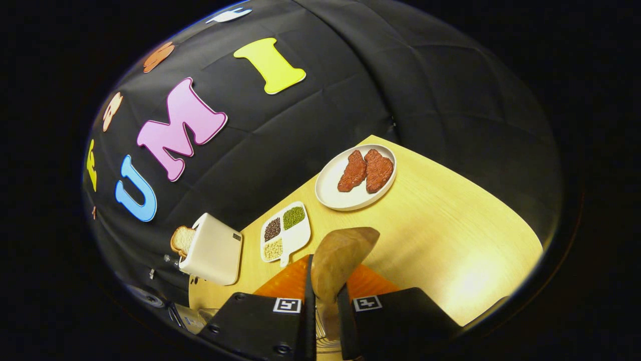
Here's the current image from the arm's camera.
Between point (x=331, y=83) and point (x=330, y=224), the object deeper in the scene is point (x=331, y=83).
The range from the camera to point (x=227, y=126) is 438mm.
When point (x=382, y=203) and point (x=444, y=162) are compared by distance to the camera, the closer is point (x=382, y=203).
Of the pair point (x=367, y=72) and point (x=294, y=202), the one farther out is point (x=367, y=72).
